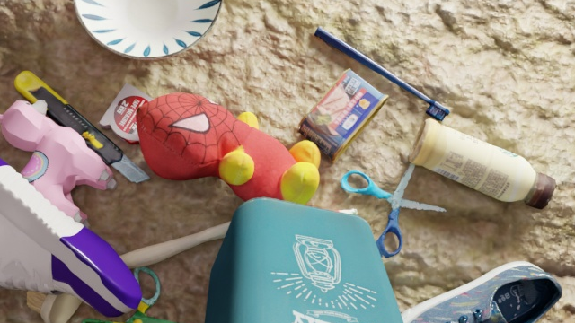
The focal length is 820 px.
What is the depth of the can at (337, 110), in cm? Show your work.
Opposite edges: (368, 83), (315, 143)
Actual size across the view ≈ 9.4 cm
Size in the image = sqrt((368 - 315)^2 + (143 - 83)^2) = 80 px
Distance from the camera = focal length * actual size / size in the image = 820 * 9.4 / 80 = 96.3 cm
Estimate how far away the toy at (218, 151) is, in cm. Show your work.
Opposite edges: (136, 123), (319, 175)
Actual size across the view ≈ 21.3 cm
Size in the image = sqrt((319 - 136)^2 + (175 - 123)^2) = 190 px
Distance from the camera = focal length * actual size / size in the image = 820 * 21.3 / 190 = 91.9 cm
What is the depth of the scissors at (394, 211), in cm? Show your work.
Opposite edges: (348, 170), (397, 254)
Actual size across the view ≈ 11.3 cm
Size in the image = sqrt((397 - 348)^2 + (254 - 170)^2) = 97 px
Distance from the camera = focal length * actual size / size in the image = 820 * 11.3 / 97 = 95.5 cm
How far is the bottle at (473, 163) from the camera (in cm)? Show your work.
Opposite edges: (416, 139), (552, 197)
Actual size across the view ≈ 17.0 cm
Size in the image = sqrt((552 - 416)^2 + (197 - 139)^2) = 148 px
Distance from the camera = focal length * actual size / size in the image = 820 * 17.0 / 148 = 94.2 cm
